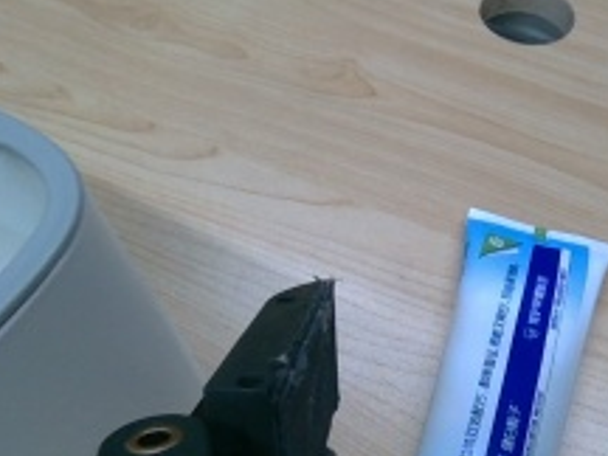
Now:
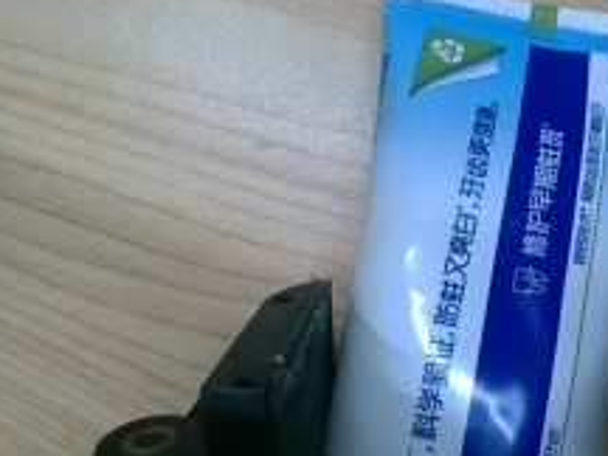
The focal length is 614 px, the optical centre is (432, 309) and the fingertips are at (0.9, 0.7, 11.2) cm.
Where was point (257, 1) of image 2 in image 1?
[403, 216]
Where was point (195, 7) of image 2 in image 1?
[374, 217]
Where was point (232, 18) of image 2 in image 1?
[391, 223]
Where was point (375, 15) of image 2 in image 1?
[460, 228]
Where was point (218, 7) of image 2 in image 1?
[385, 217]
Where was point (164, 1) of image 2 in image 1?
[360, 213]
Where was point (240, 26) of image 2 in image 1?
[395, 227]
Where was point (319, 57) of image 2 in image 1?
[432, 243]
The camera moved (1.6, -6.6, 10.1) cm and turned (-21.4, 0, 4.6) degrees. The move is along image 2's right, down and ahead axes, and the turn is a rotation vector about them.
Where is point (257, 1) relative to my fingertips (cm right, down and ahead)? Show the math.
In image 1: (403, 216)
Lens distortion: small
With the camera's turn undone = (403, 216) rotated by (21.4, 0, -4.6) degrees = (380, -42)
Parallax in x = 380 − 257 = 123 px
Pixels from centre = 380 − 432 = -52 px
Depth = (focal length × move right − pixels from centre × move ahead) ÷ parallax = (614 × 1.6 − (-52) × 10.1) ÷ 123 = (982.4 − (-525.2)) ÷ 123 = 1507.6 ÷ 123 = 12.3 cm
Right of the camera = (x − centre x) × depth ÷ focal length = (257 − 432) × 12.3 ÷ 614 = -3.5 cm
Down from the camera = (y − centre y) × depth ÷ focal length = (1 − 309) × 12.3 ÷ 614 = -6.2 cm
Offset = (right, down, depth) − fingertips = (-3.5, -6.2, 12.3) − (0.9, 0.7, 11.2) = (-4.4, -6.9, 1.1) cm
Would closing now pinch that exact spot? no
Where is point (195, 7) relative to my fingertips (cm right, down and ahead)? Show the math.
In image 1: (374, 217)
Lens distortion: small
With the camera's turn undone = (374, 217) rotated by (21.4, 0, -4.6) degrees = (348, -38)
Parallax in x = 348 − 195 = 153 px
Pixels from centre = 348 − 432 = -84 px
Depth = (focal length × move right − pixels from centre × move ahead) ÷ parallax = (614 × 1.6 − (-84) × 10.1) ÷ 153 = (982.4 − (-848.4)) ÷ 153 = 1830.8 ÷ 153 = 12.0 cm
Right of the camera = (x − centre x) × depth ÷ focal length = (195 − 432) × 12.0 ÷ 614 = -4.6 cm
Down from the camera = (y − centre y) × depth ÷ focal length = (7 − 309) × 12.0 ÷ 614 = -5.9 cm
Offset = (right, down, depth) − fingertips = (-4.6, -5.9, 12.0) − (0.9, 0.7, 11.2) = (-5.5, -6.6, 0.8) cm
Would closing now pinch that exact spot? no
